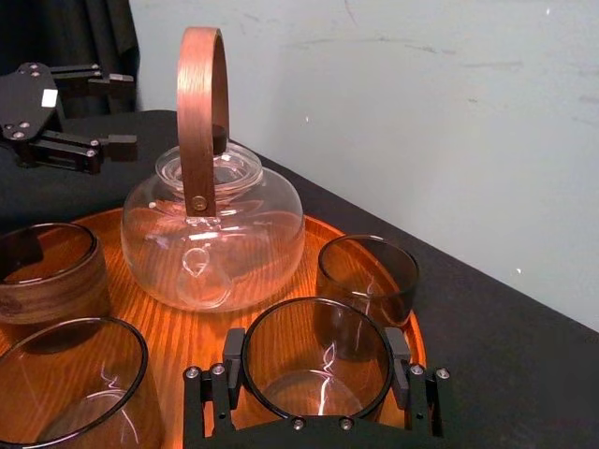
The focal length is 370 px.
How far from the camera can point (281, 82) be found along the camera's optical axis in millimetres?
485

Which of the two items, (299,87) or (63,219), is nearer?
(63,219)

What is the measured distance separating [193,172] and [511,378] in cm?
23.9

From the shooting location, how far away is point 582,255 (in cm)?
28.0

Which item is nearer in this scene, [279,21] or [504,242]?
[504,242]

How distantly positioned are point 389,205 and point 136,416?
321mm

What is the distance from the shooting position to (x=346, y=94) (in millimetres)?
408

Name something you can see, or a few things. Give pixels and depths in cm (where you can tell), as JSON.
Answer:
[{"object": "glass", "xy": [316, 398]}, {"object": "tray", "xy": [192, 339], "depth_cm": 24.9}]

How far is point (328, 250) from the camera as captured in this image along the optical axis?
251 millimetres

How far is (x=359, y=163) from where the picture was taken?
42.3cm

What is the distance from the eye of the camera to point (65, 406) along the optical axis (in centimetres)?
20.0

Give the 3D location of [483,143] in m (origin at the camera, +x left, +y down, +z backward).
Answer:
(-0.155, -0.074, -0.312)

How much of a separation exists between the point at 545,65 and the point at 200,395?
30.7cm

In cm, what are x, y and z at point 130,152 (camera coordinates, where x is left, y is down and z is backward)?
(12.0, -5.5, -25.8)

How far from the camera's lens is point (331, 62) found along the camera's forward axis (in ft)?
1.348

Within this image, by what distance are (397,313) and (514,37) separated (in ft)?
0.737

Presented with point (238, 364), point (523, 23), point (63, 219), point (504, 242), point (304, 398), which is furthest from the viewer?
point (63, 219)

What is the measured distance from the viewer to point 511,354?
0.840ft
